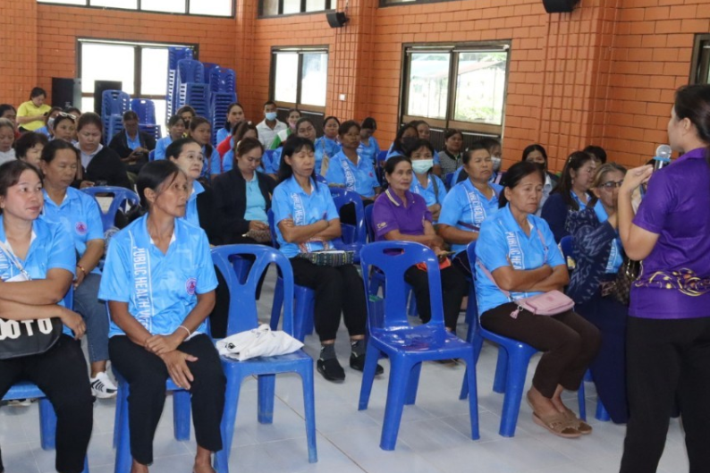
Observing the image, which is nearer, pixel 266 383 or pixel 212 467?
pixel 212 467

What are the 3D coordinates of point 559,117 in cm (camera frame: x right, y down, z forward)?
(189, -111, 731)

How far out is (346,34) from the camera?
1017cm

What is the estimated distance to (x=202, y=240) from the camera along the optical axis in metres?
2.77

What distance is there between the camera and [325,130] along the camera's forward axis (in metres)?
8.47

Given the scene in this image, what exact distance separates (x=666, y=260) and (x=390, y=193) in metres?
2.11

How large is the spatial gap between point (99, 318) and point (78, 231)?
0.41 metres

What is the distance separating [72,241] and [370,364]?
1.42 metres

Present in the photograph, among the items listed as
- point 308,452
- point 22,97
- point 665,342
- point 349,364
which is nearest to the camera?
point 665,342

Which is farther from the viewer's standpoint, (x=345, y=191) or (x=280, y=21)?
(x=280, y=21)

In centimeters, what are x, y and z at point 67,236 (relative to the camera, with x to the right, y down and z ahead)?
(-103, 0, 268)

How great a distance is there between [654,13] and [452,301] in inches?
157

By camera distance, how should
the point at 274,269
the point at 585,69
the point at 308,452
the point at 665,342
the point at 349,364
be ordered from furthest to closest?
the point at 585,69 > the point at 274,269 > the point at 349,364 > the point at 308,452 > the point at 665,342

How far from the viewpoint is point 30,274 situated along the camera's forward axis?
8.53ft

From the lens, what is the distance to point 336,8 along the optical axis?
10.2 metres

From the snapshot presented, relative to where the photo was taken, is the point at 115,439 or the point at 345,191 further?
the point at 345,191

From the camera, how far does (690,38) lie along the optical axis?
21.2 feet

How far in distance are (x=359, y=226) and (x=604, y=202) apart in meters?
1.56

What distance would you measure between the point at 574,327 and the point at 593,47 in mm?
4257

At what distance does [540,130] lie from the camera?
7.55 m

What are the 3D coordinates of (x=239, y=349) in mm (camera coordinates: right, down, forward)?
(-424, 412, 2805)

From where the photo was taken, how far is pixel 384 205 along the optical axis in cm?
429

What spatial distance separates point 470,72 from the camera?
8648mm
